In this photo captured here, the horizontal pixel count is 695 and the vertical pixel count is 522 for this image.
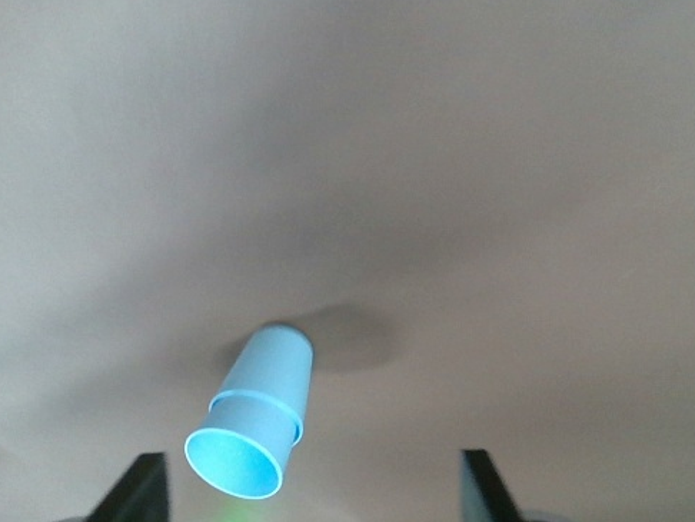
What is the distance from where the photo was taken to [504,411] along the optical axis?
50.3 centimetres

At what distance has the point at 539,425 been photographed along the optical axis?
50.6 centimetres

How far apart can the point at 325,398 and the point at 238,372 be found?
0.417 feet

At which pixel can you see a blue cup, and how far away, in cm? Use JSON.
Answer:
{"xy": [253, 409], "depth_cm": 39.7}

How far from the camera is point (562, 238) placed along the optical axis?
37.8cm

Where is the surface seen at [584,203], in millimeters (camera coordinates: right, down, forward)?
(154, -37, 358)

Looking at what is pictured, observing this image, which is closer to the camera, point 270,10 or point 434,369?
point 270,10

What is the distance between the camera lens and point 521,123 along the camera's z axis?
1.095ft

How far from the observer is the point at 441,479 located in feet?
1.953

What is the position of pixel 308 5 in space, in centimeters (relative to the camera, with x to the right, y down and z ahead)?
(-2.2, -14.6, 31.5)

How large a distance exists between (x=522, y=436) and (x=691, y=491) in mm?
174

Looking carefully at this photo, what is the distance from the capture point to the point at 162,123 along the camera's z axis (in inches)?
15.03

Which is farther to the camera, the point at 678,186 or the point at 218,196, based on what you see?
the point at 218,196

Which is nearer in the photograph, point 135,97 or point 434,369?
point 135,97

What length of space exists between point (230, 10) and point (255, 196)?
129mm

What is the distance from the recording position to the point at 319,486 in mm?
651

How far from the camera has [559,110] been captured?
1.063ft

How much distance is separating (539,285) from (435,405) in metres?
0.172
